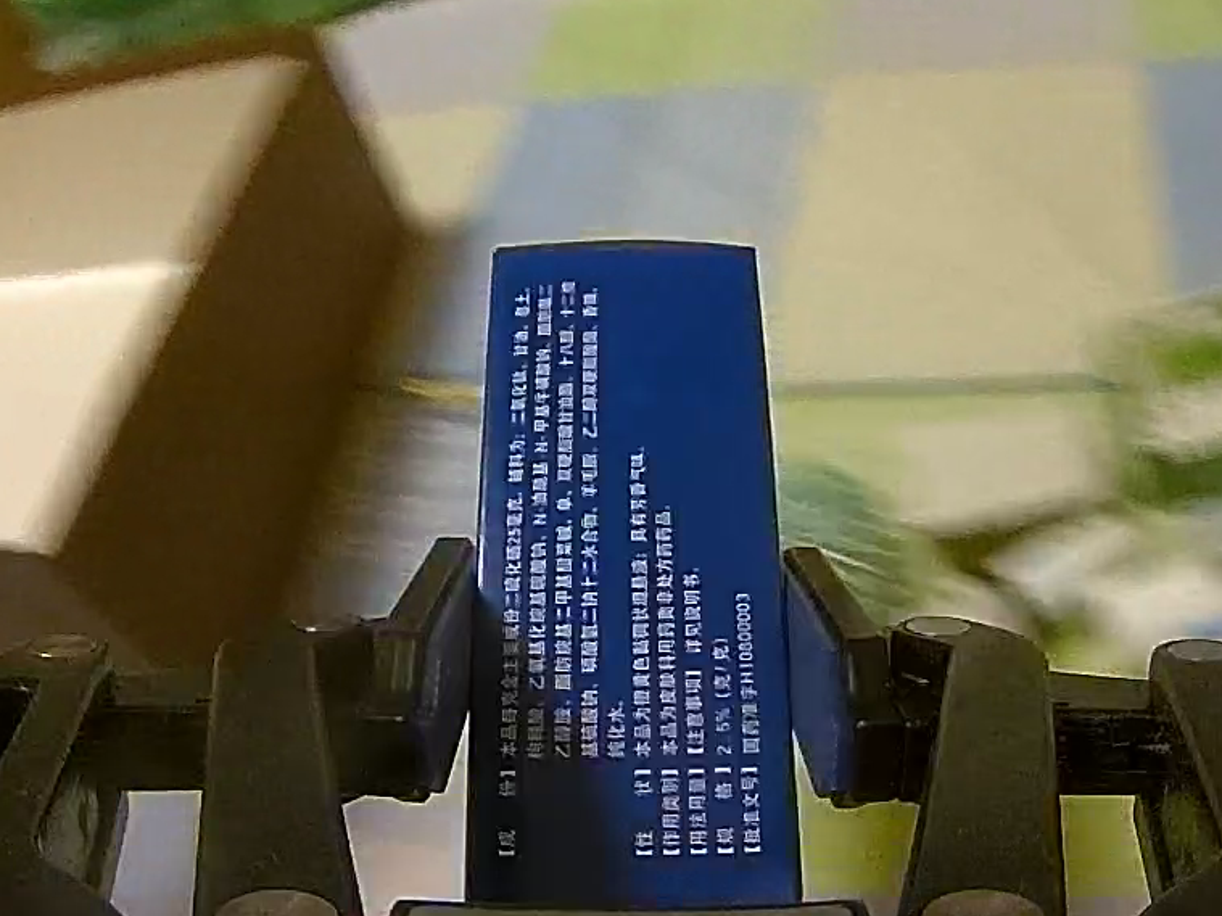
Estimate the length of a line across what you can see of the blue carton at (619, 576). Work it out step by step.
Actual span ≈ 3.3 cm
Endpoints: (478, 576), (780, 576)
Span in the image = 780 - 478 = 302 px
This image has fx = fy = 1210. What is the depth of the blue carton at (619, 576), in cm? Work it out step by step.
Distance = focal length × actual span / span in the image = 1210 × 3.3 / 302 = 13.2 cm
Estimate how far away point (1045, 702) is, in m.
0.081
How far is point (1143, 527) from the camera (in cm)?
33.7
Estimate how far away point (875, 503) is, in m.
0.373
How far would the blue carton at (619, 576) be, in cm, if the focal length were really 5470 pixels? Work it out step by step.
Distance = focal length × actual span / span in the image = 5470 × 3.3 / 302 = 59.8 cm
